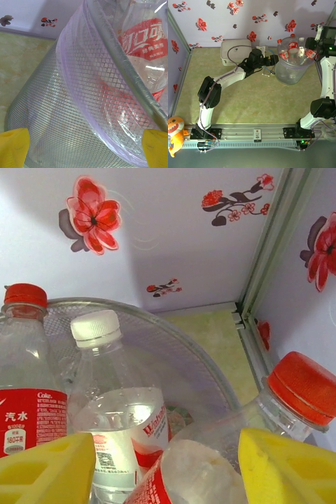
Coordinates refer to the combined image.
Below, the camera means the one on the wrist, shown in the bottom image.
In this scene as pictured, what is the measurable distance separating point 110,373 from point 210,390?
7.7 centimetres

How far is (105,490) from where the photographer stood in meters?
0.177

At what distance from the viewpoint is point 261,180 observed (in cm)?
38.1

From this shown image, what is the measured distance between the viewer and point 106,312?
0.603 ft

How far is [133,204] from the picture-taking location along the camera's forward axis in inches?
14.77

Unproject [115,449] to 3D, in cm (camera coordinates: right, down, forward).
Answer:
(-3.4, 7.4, 17.5)

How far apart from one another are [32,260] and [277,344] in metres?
0.460

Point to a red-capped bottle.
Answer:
[234, 440]

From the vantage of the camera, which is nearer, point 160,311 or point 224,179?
point 224,179

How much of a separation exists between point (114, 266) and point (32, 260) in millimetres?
129

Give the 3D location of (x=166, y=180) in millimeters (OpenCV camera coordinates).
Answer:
(-2, -204, 356)

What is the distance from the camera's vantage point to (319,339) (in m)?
0.403

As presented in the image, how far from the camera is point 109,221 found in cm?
39.1

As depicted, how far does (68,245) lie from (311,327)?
0.391 metres

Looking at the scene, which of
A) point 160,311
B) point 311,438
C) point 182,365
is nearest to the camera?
point 182,365

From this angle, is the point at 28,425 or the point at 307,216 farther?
the point at 307,216

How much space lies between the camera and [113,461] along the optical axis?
175 millimetres

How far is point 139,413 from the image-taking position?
18.0 centimetres
